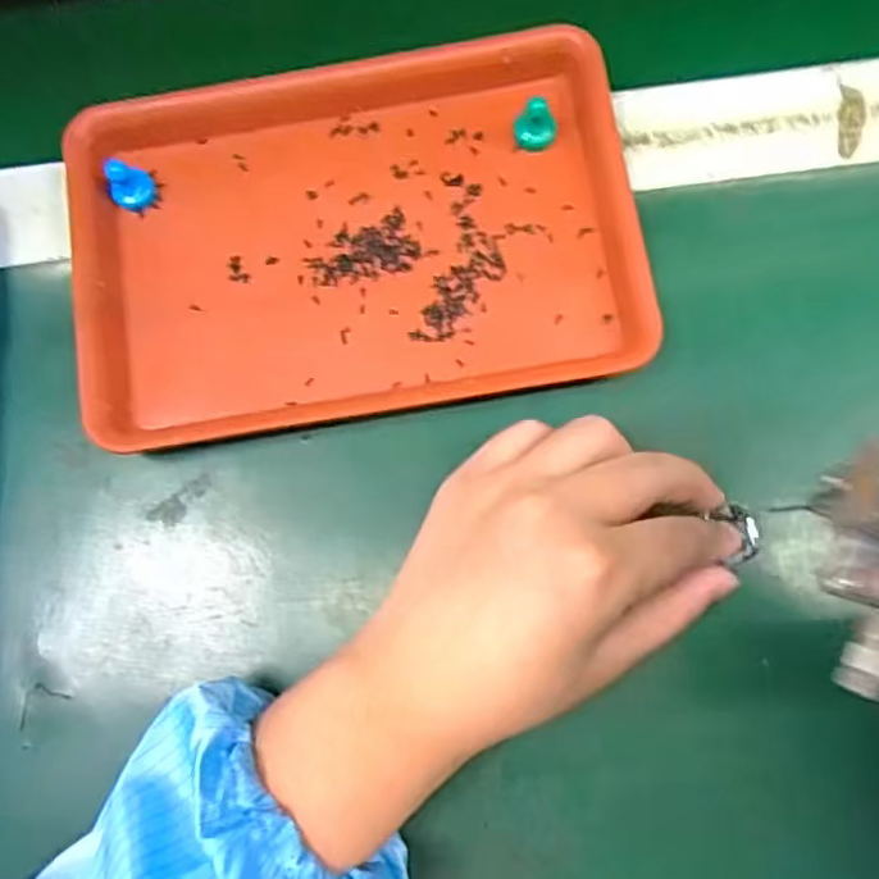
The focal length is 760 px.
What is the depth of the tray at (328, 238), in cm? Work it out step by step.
Endpoints: (71, 291), (634, 192)
Actual span ≈ 24.8 cm
Apparent span = √((634 − 71)² + (291 − 192)²) = 572 px
Depth = focal length × actual span ÷ apparent span = 760 × 24.8 ÷ 572 = 33.0 cm
